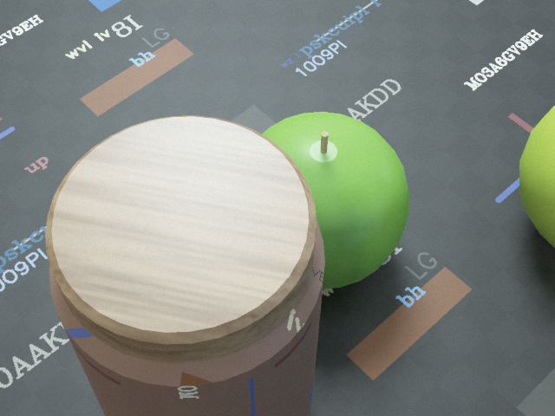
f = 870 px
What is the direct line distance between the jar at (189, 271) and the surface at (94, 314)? Close to 2.4 cm.
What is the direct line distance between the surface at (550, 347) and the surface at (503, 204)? Close to 6.9 cm.
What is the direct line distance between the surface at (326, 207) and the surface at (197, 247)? Close to 11.0 cm.
